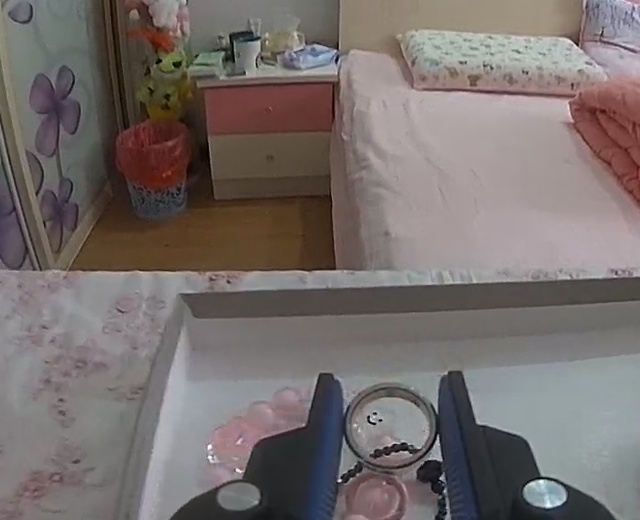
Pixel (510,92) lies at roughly 161.0 centimetres from the camera.
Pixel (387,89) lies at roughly 161.5 centimetres from the camera.
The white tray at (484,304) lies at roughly 26.5 centimetres from the camera.
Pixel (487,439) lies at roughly 9.5 centimetres from the camera.
